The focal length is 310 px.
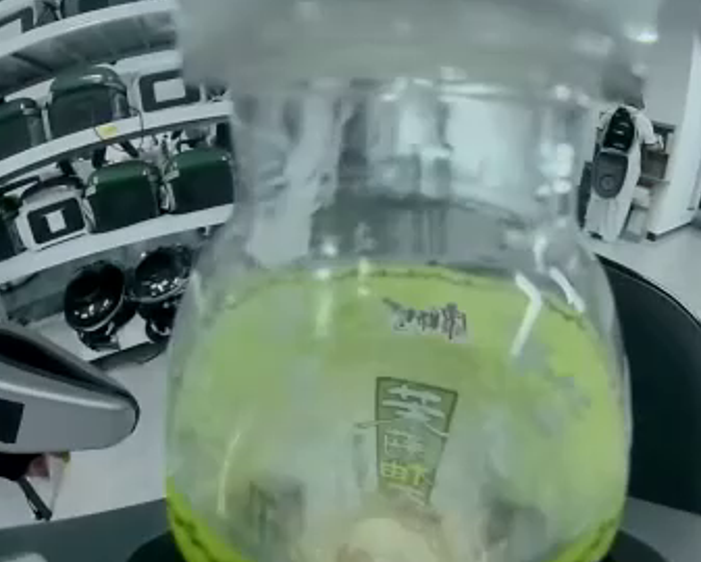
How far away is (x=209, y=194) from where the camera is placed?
4.202ft

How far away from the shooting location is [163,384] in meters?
1.237

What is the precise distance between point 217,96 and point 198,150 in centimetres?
23.0

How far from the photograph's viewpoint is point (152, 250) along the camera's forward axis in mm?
1489

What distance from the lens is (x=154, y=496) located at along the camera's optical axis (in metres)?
0.787

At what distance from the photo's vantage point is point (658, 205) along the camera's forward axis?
93.97 inches

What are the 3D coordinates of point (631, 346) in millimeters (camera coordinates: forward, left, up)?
(186, -219, -46)

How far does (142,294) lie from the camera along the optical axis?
4.314 feet

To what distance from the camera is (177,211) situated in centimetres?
124.0

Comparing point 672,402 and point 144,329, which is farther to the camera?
point 144,329

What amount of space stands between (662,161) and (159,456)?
4448 mm

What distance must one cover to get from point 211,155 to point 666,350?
148.2cm

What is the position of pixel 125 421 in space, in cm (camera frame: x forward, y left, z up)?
(13.5, 11.7, -6.7)

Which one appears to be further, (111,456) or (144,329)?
(144,329)

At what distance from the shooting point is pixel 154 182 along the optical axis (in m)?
1.200

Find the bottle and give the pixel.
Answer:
(396,467)

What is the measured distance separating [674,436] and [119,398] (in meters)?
0.351
